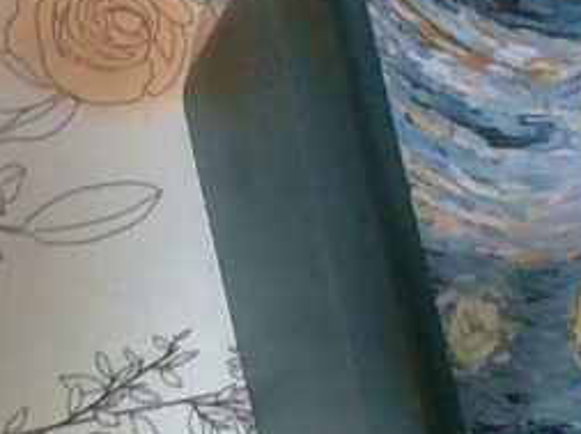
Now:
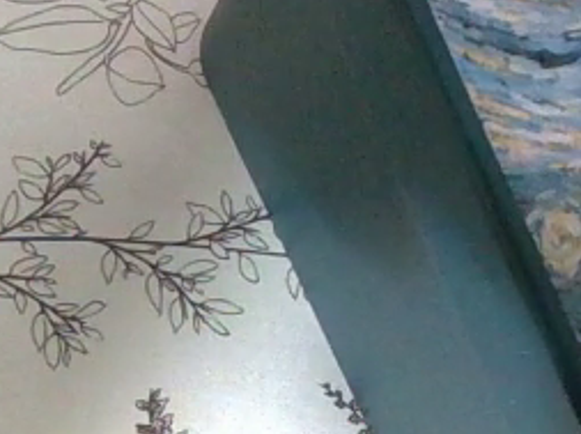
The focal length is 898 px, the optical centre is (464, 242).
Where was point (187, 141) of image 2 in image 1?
[42, 309]
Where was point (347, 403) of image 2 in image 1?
out of view
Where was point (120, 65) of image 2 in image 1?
out of view
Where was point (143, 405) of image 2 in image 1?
out of view
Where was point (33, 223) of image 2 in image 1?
out of view
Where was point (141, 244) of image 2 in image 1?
out of view
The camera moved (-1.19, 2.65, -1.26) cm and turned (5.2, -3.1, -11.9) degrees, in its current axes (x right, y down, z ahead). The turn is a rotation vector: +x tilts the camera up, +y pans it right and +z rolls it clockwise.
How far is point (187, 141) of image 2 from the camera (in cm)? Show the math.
Same point in image 1: (42, 309)
Lens distortion: small
Corrected for the turn = (42, 309) rotated by (-5.2, 3.1, 11.9) degrees = (84, 306)
Shift in y = 306 - 141 = 165 px
Pixels from centre = 306 - 242 = 64 px
Depth = (focal length · move down - pixels from centre · move ahead) / shift = (898 · 2.65 - 64 · (-1.26)) / 165 = (2379.7 - (-80.64)) / 165 = 2460.34 / 165 = 14.9 cm
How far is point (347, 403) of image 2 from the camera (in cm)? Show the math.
Same point in image 1: out of view, so can't triangulate
Depth ≈ 15.4 cm
